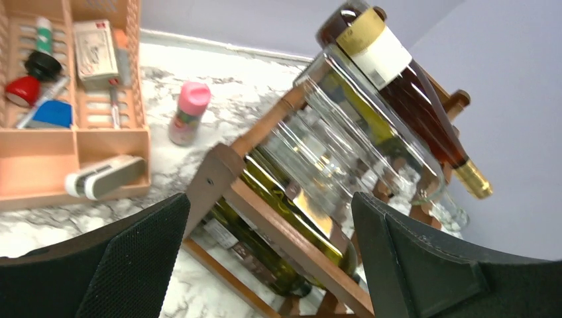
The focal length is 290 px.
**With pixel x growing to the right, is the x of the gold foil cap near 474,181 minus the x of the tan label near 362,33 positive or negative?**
Positive.

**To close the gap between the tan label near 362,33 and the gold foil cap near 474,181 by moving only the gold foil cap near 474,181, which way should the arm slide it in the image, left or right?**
Left.

